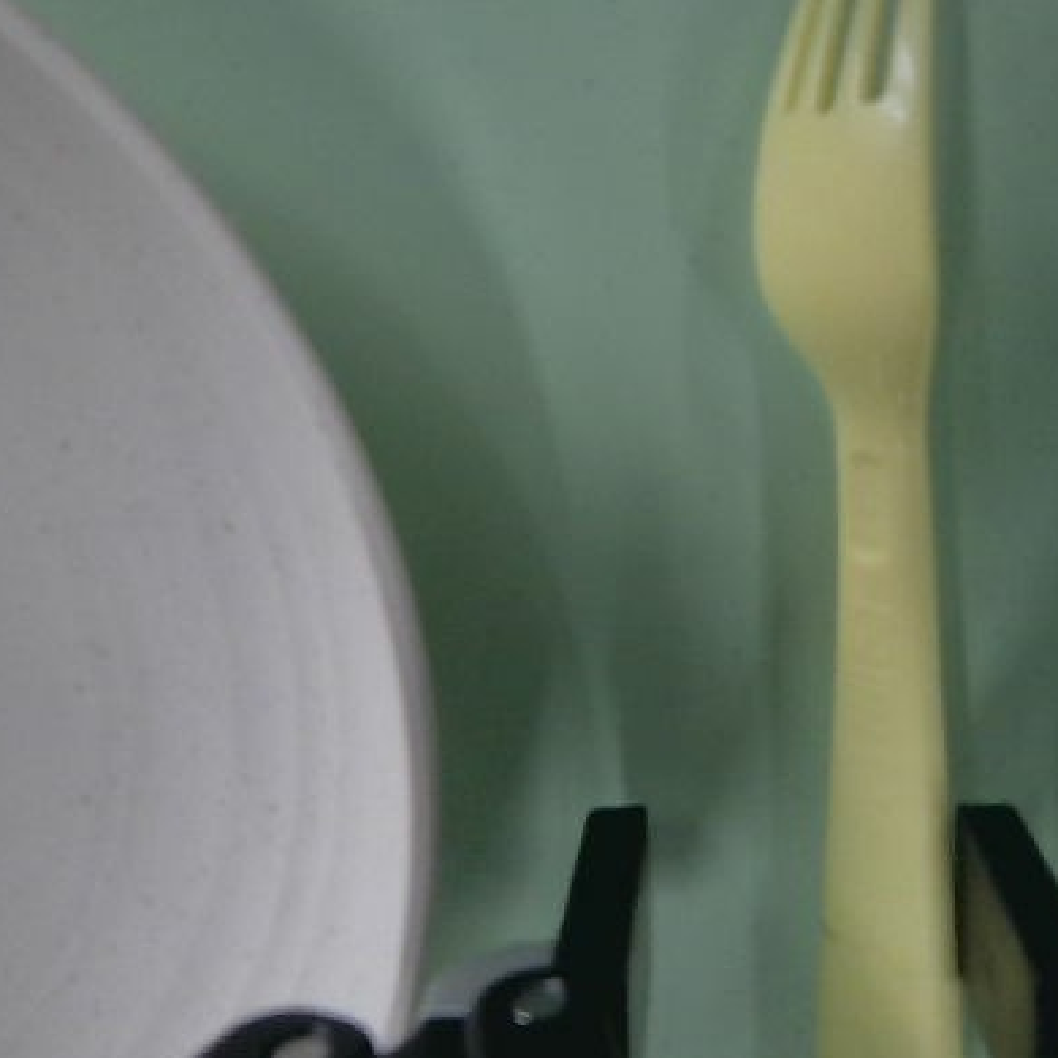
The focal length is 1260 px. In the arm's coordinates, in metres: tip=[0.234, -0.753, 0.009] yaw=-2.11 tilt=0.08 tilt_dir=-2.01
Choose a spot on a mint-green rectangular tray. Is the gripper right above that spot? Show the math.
Mint-green rectangular tray: at (446, 25)
Where the gripper would land: (802, 883)
Offset right in the picture ≈ -0.040 m
Offset up in the picture ≈ 0.106 m
Picture right, in the arm's axes = (cos(yaw), sin(yaw)) = (cos(-2.11), sin(-2.11)) = (-0.513, -0.858)
Picture up, in the arm's axes = (-sin(yaw), cos(yaw)) = (0.858, -0.513)
Move = offset right × picture right + offset up × picture up = -0.040 × (-0.513, -0.858) + 0.106 × (0.858, -0.513) = (0.111, -0.020) m
Goal = tip + move = (0.234, -0.753) + (0.111, -0.020) = (0.345, -0.773) m
Distance to move = √(0.111² + (-0.020)²) = 0.113 m
Lined up (within 0.02 m)? 0.113 ≥ 0.02, so no
